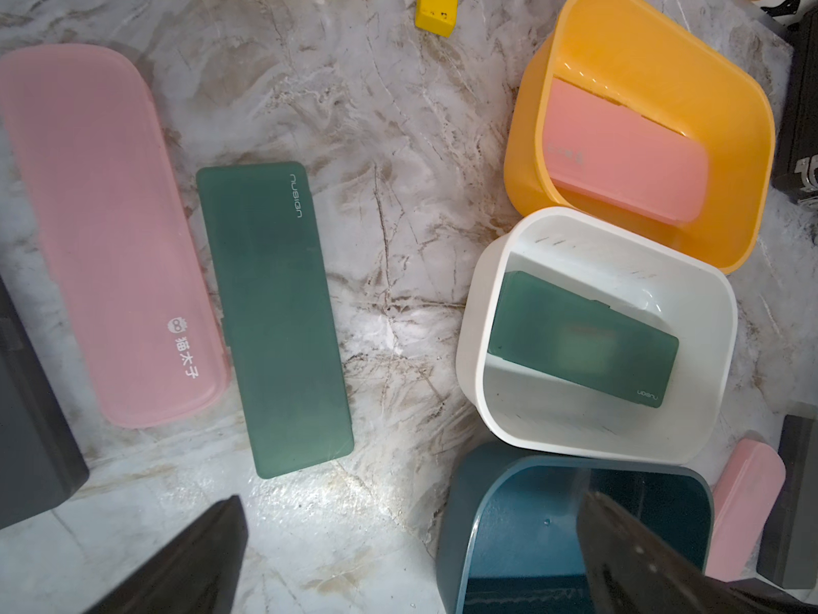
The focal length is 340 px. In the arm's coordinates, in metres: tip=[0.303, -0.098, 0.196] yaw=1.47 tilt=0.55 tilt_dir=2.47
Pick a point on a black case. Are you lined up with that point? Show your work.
Black case: pixel (6, 467)
Spot straight below the gripper: (341, 390)
Error right in the image ≈ -0.186 m
Error up in the image ≈ -0.029 m
Image right, in the arm's axes = (cos(yaw), sin(yaw)) = (cos(1.47), sin(1.47)) = (0.101, 0.995)
Image up, in the arm's axes = (-sin(yaw), cos(yaw)) = (-0.995, 0.101)
Move = error right × image right + error up × image up = -0.186 × (0.101, 0.995) + (-0.029) × (-0.995, 0.101) = (0.010, -0.188) m
Target = tip + move = (0.303, -0.098) + (0.010, -0.188) = (0.313, -0.286) m
Length of the move = √(0.010² + (-0.188)²) = 0.188 m
Lined up (within 0.02 m)? 0.188 ≥ 0.02, so no
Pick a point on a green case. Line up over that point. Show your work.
Green case: pixel (258, 210)
Spot straight below the gripper: (341, 390)
Error right in the image ≈ -0.054 m
Error up in the image ≈ 0.115 m
Image right, in the arm's axes = (cos(yaw), sin(yaw)) = (cos(1.47), sin(1.47)) = (0.101, 0.995)
Image up, in the arm's axes = (-sin(yaw), cos(yaw)) = (-0.995, 0.101)
Move = error right × image right + error up × image up = -0.054 × (0.101, 0.995) + 0.115 × (-0.995, 0.101) = (-0.120, -0.042) m
Target = tip + move = (0.303, -0.098) + (-0.120, -0.042) = (0.183, -0.140) m
Length of the move = √((-0.120)² + (-0.042)²) = 0.127 m
Already lined up (within 0.02 m)? 0.127 ≥ 0.02, so no
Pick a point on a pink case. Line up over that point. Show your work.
Pink case: pixel (71, 92)
Spot straight below the gripper: (341, 390)
Error right in the image ≈ -0.154 m
Error up in the image ≈ 0.173 m
Image right, in the arm's axes = (cos(yaw), sin(yaw)) = (cos(1.47), sin(1.47)) = (0.101, 0.995)
Image up, in the arm's axes = (-sin(yaw), cos(yaw)) = (-0.995, 0.101)
Move = error right × image right + error up × image up = -0.154 × (0.101, 0.995) + 0.173 × (-0.995, 0.101) = (-0.188, -0.136) m
Target = tip + move = (0.303, -0.098) + (-0.188, -0.136) = (0.115, -0.234) m
Length of the move = √((-0.188)² + (-0.136)²) = 0.232 m
Already lined up (within 0.02 m)? 0.232 ≥ 0.02, so no
